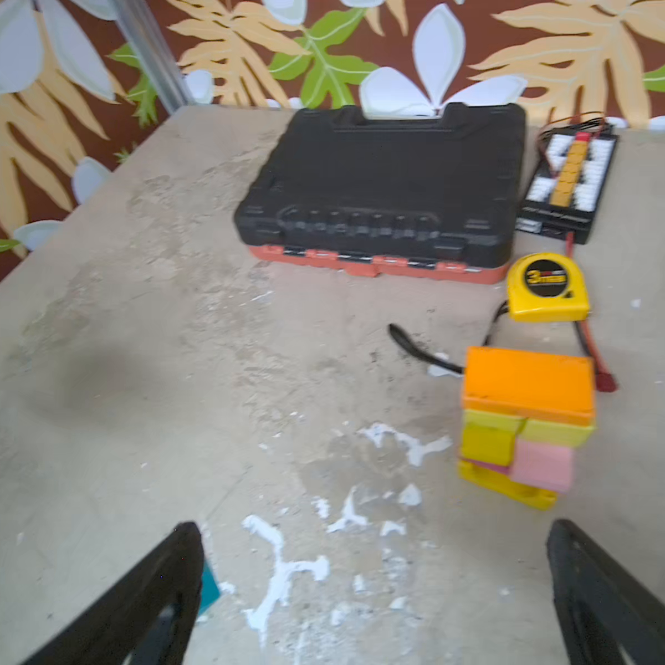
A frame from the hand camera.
(1) How far off is the yellow tape measure from whoever took this picture? I need it in meters.
Solution: Roughly 0.300 meters.
(2) Set the gripper width for the yellow tape measure: how wide is it? I need it in meters.
Solution: Best guess: 0.058 meters.
